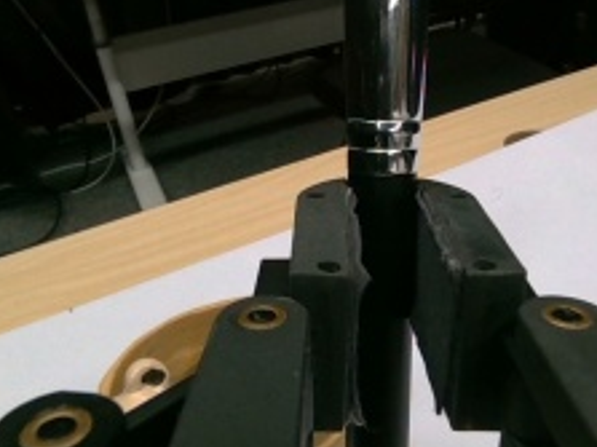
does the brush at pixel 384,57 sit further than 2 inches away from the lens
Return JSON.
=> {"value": true}
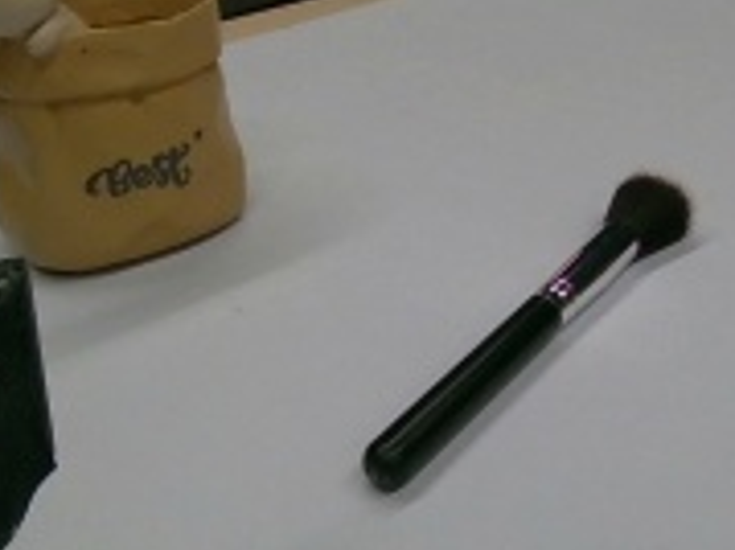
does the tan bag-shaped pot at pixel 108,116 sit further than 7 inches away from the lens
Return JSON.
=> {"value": true}
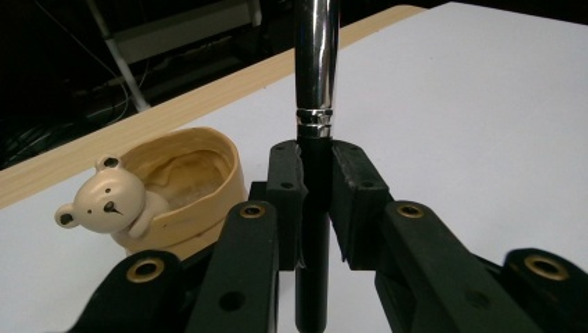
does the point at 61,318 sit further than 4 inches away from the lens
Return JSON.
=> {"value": true}
